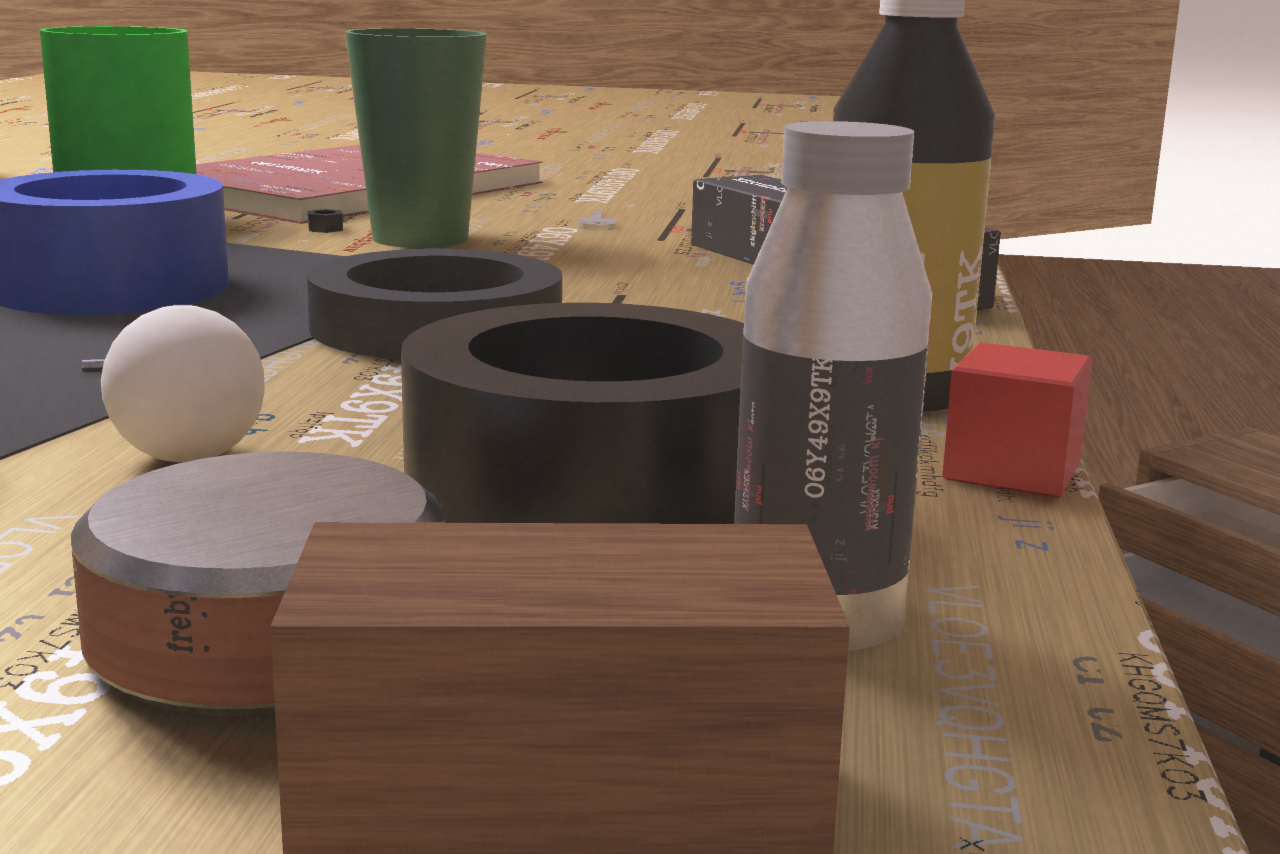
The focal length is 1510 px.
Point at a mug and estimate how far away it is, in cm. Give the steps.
Location: (119, 98)
Opposite edges: (47, 105), (191, 96)
Size in pixels = sqrt((191 - 47)^2 + (105 - 96)^2) = 144 px
True size: about 7.8 cm
Distance from the camera = focal length * true size / size in pixels = 1510 * 7.8 / 144 = 81.8 cm
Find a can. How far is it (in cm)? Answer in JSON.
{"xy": [214, 568], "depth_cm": 31.9}
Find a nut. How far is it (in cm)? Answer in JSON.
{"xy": [325, 220], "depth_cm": 86.6}
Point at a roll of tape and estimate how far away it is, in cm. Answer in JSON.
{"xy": [401, 313], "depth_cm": 60.2}
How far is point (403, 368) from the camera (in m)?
0.44
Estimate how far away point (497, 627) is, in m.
0.26
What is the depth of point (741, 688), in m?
0.27
